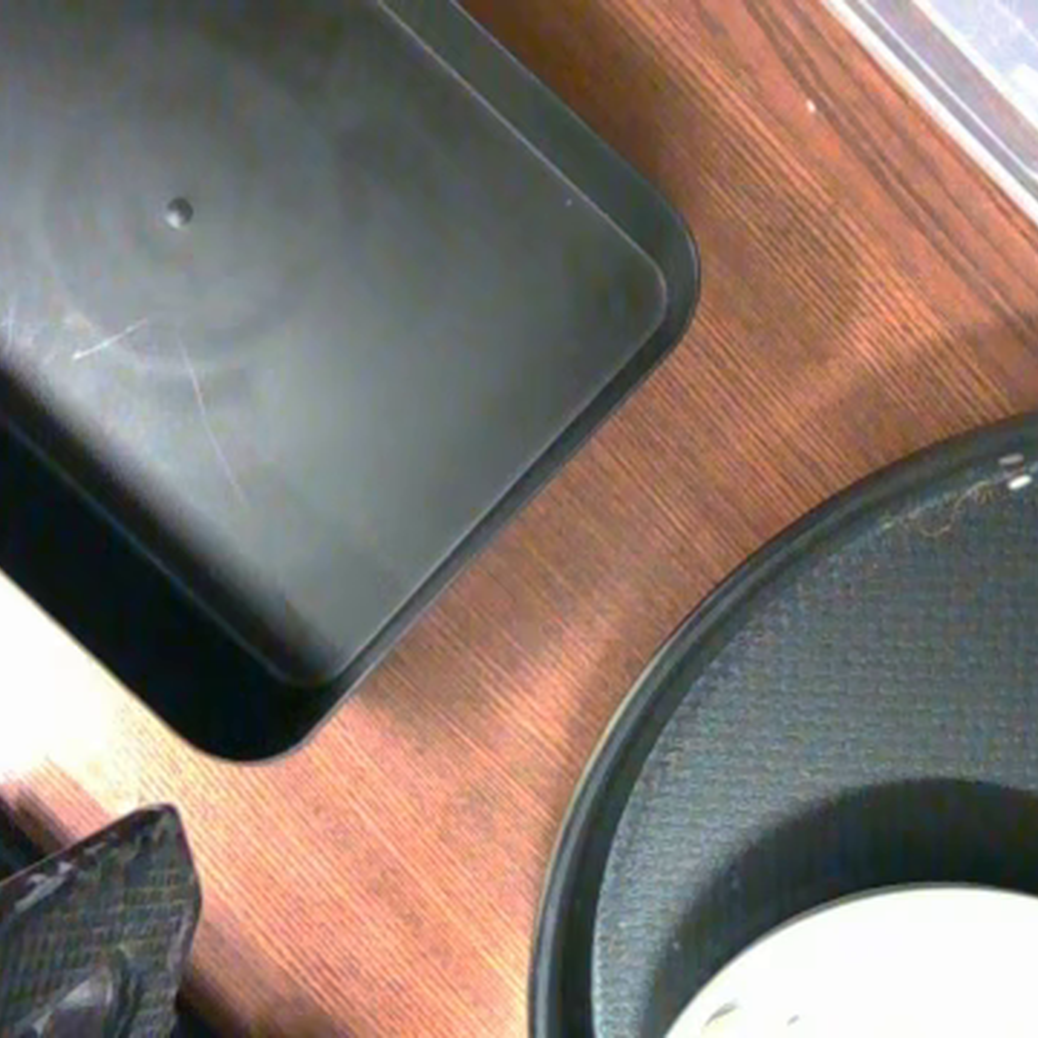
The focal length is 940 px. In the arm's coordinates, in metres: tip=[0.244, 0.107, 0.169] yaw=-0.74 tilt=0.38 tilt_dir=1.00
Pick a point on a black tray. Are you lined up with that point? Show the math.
Black tray: pixel (255, 240)
Spot straight below the gripper: (695, 584)
Gap right in the picture ≈ -0.129 m
Gap up in the picture ≈ 0.099 m
Picture right, in the arm's axes = (cos(yaw), sin(yaw)) = (cos(-0.74), sin(-0.74)) = (0.738, -0.674)
Picture up, in the arm's axes = (-sin(yaw), cos(yaw)) = (0.674, 0.738)
Move = gap right × picture right + gap up × picture up = -0.129 × (0.738, -0.674) + 0.099 × (0.674, 0.738) = (-0.028, 0.160) m
New position = tip + move = (0.244, 0.107) + (-0.028, 0.160) = (0.216, 0.267) m
Distance to move = √((-0.028)² + 0.160²) = 0.162 m
Lined up (within 0.02 m)? 0.162 ≥ 0.02, so no
